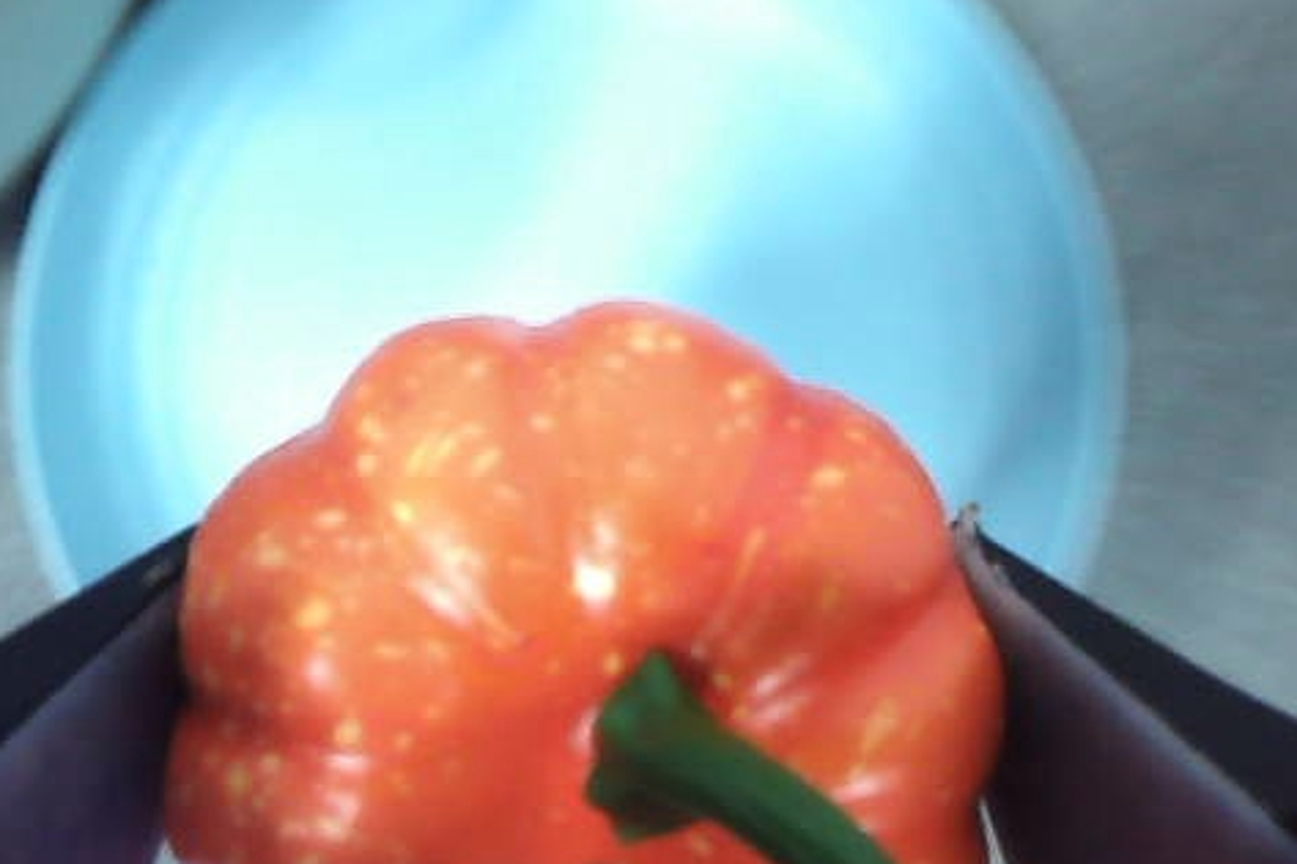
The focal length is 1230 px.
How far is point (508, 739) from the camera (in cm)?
9.3
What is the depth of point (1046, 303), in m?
0.238
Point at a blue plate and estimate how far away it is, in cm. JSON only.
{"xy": [525, 64], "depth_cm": 25.6}
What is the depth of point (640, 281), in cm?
25.2
